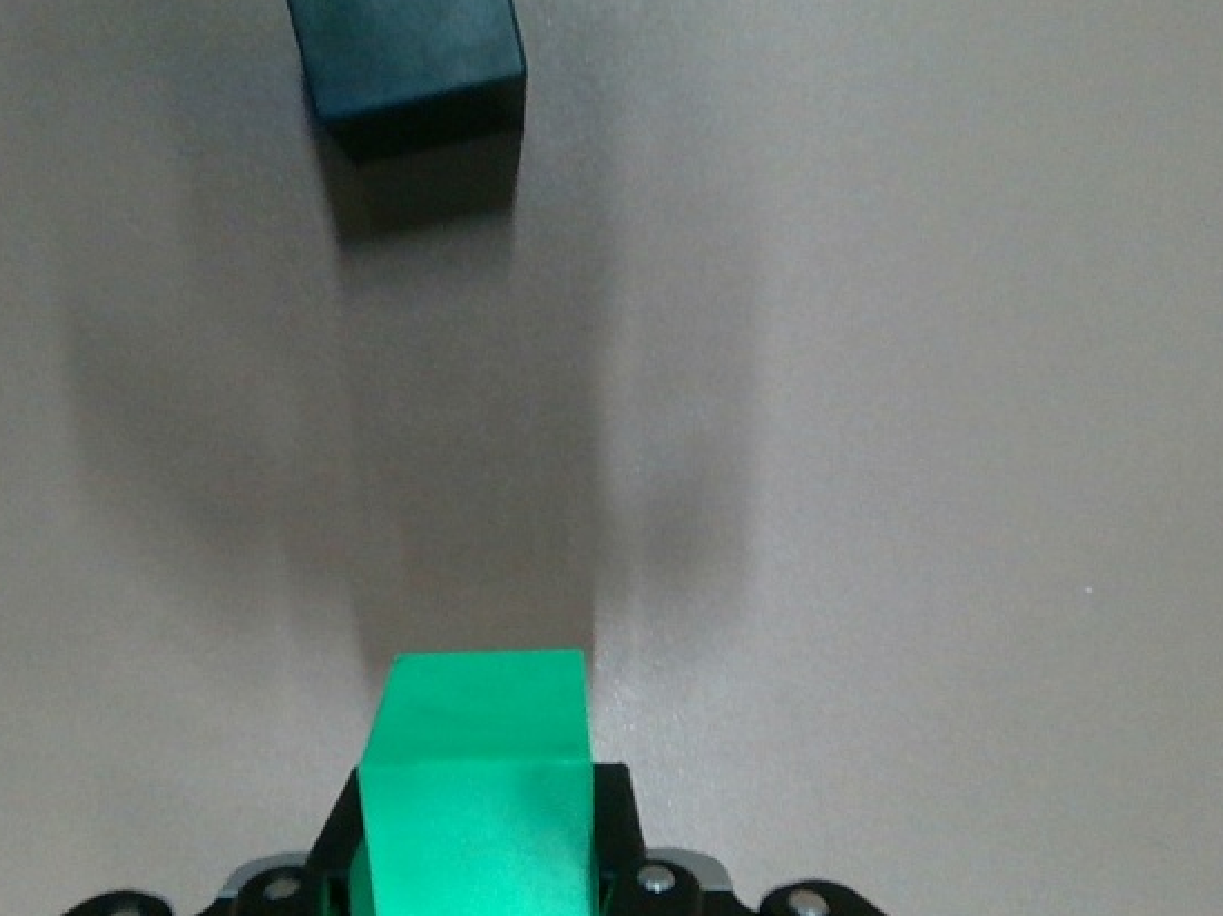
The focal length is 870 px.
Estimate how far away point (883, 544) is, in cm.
18.6
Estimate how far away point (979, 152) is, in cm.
17.3
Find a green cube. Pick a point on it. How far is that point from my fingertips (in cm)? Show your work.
Where the fingertips would meet: at (490, 810), depth ~ 16.4 cm
Green cube: at (475, 772), depth ~ 12.4 cm
Forward = object depth - fingertip depth = 12.4 - 16.4 = -4.0 cm
Right of the fingertips ~ 0.1 cm
Down from the fingertips ~ -2.0 cm
Straight-line distance = sqrt(forward**2 + right**2 + down**2) = sqrt((-4.0)**2 + 0.1**2 + (-2.0)**2) = 4.5 cm
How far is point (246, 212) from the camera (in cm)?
16.9
